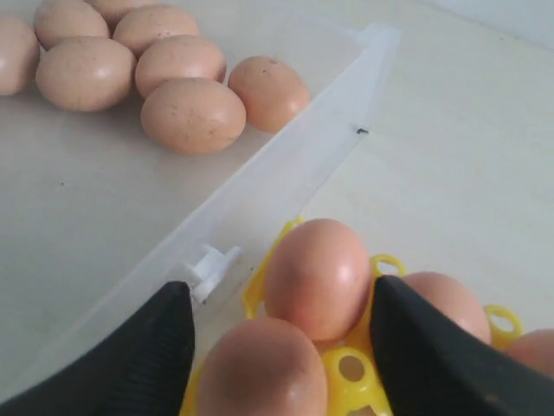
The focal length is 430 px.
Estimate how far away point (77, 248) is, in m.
0.222
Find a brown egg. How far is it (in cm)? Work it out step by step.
Location: (85, 73)
Opposite edges: (81, 111), (89, 37)
Apparent size = √((89 − 81)² + (111 − 37)²) = 74 px
Physical size ≈ 4.4 cm
Depth = focal length × physical size ÷ apparent size = 430 × 4.4 ÷ 74 = 25.6 cm
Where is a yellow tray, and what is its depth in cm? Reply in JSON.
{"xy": [355, 385], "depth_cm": 12.7}
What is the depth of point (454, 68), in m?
0.359
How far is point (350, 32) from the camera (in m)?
0.380
